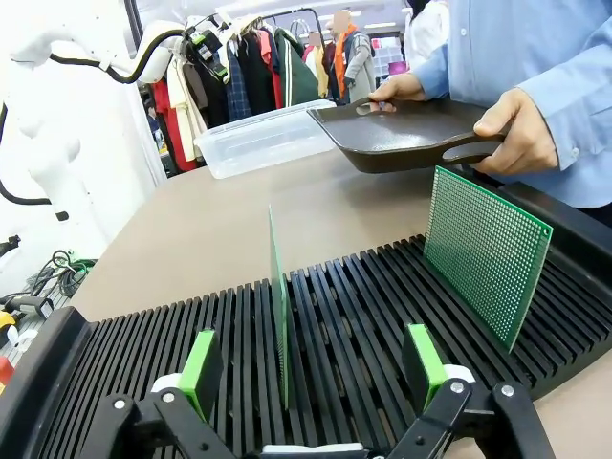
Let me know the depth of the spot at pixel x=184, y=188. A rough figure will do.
77 centimeters.
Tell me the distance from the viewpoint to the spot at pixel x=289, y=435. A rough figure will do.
16 centimeters.
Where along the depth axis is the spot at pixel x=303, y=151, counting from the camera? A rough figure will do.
75 centimeters.
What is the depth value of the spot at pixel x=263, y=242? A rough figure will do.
41 centimeters.
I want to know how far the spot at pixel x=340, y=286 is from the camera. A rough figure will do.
26 centimeters.
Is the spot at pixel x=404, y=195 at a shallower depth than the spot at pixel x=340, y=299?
Nope.
